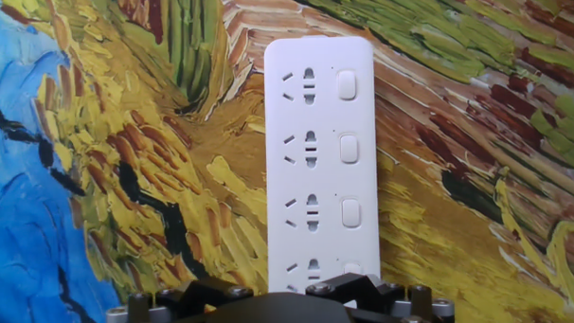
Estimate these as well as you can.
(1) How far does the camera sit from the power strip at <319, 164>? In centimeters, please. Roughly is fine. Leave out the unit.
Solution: 28
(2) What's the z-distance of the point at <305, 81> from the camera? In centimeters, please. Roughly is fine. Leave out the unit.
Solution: 28
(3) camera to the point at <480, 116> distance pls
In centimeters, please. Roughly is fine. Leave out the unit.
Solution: 31
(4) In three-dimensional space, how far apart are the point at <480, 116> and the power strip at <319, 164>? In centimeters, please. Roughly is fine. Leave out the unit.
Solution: 13
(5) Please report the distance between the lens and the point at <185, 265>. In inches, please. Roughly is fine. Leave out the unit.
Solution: 12
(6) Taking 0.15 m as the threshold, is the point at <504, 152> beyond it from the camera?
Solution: Yes
